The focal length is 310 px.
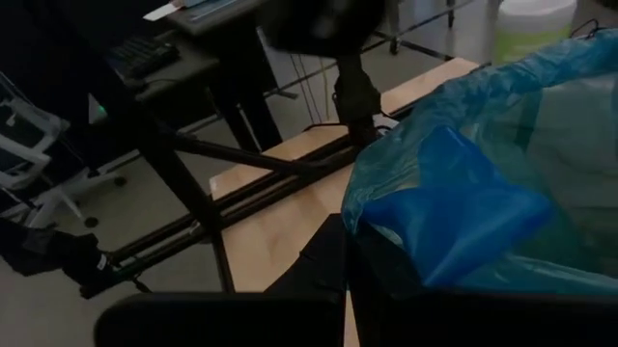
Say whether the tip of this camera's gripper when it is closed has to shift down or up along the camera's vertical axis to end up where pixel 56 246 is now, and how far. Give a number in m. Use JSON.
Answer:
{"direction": "down", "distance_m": 0.101}

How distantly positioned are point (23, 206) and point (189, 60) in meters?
2.295

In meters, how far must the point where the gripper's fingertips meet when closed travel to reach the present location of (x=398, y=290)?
0.051

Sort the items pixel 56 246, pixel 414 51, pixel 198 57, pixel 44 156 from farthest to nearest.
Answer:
pixel 414 51, pixel 44 156, pixel 198 57, pixel 56 246

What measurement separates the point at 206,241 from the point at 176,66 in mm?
518

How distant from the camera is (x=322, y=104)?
7.627 feet

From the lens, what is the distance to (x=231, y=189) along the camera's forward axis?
704mm

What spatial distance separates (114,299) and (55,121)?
4.425 feet

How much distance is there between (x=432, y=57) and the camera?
7.681ft

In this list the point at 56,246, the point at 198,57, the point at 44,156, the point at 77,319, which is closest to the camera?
the point at 56,246

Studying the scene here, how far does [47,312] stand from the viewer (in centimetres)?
153.8

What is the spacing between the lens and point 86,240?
565 mm

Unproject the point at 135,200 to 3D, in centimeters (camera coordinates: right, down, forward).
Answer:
(-119.4, 17.1, 211.9)

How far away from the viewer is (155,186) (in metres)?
2.163

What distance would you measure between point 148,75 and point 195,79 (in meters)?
0.164

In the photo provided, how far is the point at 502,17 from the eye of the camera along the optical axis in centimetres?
52.1

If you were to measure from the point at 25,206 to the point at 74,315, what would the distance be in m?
1.297

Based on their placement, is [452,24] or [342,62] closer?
[342,62]

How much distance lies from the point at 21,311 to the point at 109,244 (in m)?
0.478

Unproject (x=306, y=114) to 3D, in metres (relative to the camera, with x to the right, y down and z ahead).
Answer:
(-0.036, -0.444, 2.301)

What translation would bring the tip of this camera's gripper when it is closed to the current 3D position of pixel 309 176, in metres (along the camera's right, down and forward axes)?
(-0.015, -0.014, 0.544)

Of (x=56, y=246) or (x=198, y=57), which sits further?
(x=198, y=57)

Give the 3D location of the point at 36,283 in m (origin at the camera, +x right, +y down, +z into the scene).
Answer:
(-1.519, 0.602, 1.714)

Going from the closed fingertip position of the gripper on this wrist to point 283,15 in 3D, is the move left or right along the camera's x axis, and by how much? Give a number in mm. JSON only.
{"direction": "left", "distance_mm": 23}

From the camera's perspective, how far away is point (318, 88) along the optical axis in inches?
99.26

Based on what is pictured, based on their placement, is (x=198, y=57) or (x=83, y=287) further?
(x=198, y=57)

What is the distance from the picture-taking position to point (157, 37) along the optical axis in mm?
1026
